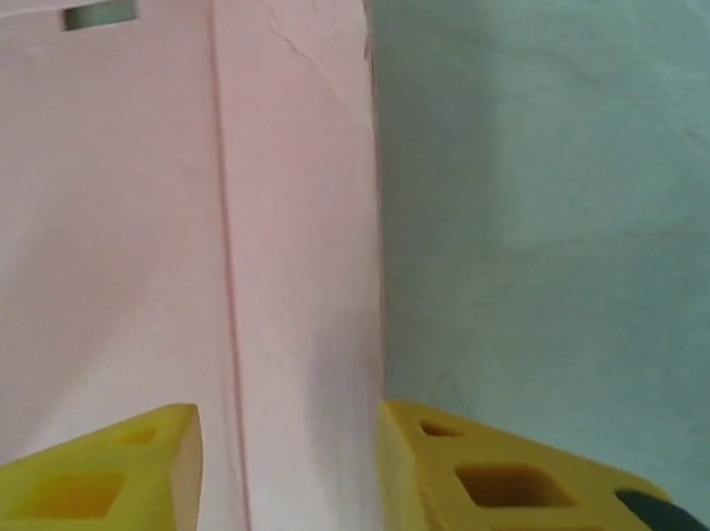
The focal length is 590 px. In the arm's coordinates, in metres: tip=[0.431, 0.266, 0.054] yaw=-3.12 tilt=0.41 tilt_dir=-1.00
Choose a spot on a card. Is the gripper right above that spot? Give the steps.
Card: pixel (76, 228)
Where the gripper would land: (320, 361)
Offset right in the image ≈ -0.060 m
Offset up in the image ≈ 0.027 m
Image right, in the arm's axes = (cos(yaw), sin(yaw)) = (cos(-3.12), sin(-3.12)) = (-1.000, -0.022)
Image up, in the arm's axes = (-sin(yaw), cos(yaw)) = (0.022, -1.000)
Move = offset right · image right + offset up · image up = -0.060 · (-1.000, -0.022) + 0.027 · (0.022, -1.000) = (0.061, -0.026) m
Goal = tip + move = (0.431, 0.266) + (0.061, -0.026) = (0.492, 0.240) m
Length of the move = √(0.061² + (-0.026)²) = 0.066 m
Lined up (within 0.02 m)? 0.066 ≥ 0.02, so no
